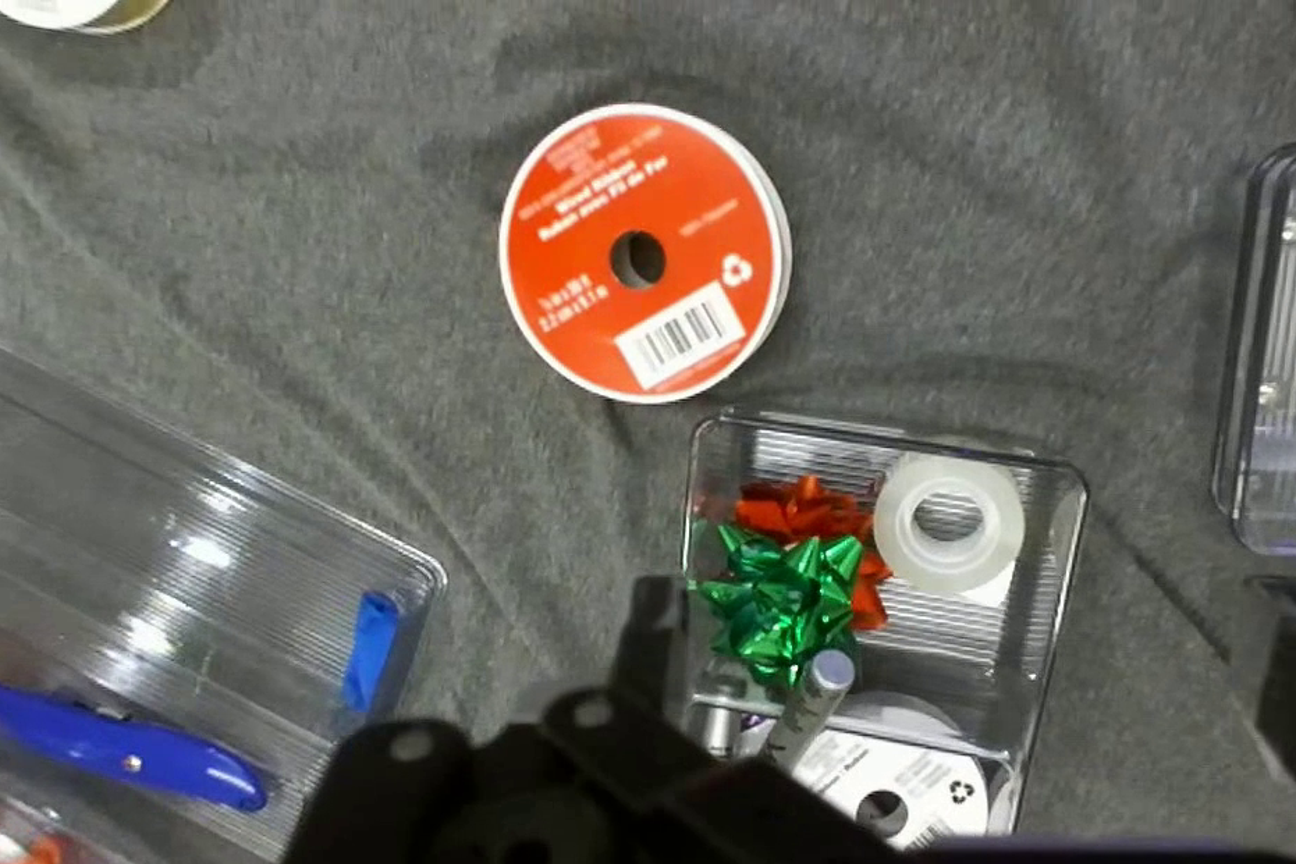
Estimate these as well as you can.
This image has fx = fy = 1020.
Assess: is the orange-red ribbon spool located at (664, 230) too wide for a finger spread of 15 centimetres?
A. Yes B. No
B.
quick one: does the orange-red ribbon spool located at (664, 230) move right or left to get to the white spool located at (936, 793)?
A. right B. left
A.
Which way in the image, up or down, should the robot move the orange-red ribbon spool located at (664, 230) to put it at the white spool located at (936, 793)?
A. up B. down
B.
